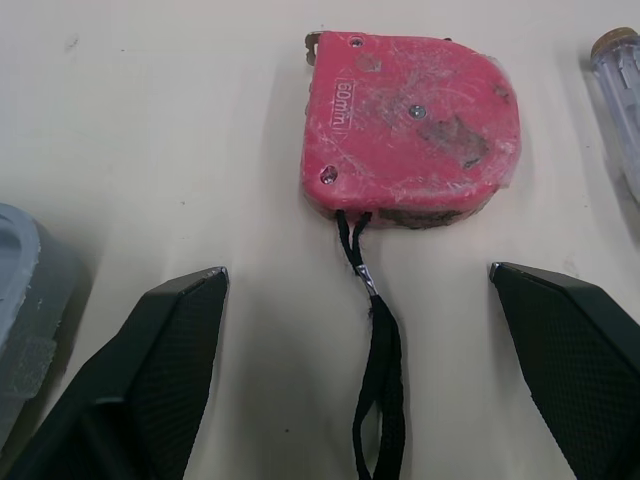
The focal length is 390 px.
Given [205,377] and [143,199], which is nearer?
[205,377]

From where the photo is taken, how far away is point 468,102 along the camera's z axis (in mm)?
108

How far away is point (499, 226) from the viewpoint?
0.362 feet

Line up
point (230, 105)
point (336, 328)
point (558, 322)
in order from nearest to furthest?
point (558, 322), point (336, 328), point (230, 105)

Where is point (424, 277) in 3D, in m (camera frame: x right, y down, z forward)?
(0.027, 0.010, 0.103)

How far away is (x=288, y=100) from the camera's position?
12.9 cm

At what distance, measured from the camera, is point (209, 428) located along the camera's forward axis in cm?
8.9

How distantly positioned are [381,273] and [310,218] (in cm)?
2.5

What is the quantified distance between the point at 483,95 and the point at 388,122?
0.029 metres

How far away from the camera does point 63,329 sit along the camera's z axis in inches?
3.81

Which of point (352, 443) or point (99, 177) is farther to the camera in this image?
point (99, 177)

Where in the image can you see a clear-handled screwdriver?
(622,89)

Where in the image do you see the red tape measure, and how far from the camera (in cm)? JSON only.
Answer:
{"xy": [410, 124], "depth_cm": 10.5}

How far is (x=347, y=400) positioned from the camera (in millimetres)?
90

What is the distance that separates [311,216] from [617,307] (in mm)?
71

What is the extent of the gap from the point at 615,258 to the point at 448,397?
2.44 inches

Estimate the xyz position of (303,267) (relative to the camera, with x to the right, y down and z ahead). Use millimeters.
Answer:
(-5, 8, 104)

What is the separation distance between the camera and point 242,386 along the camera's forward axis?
9.2cm

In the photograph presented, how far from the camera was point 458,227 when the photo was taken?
0.110 m
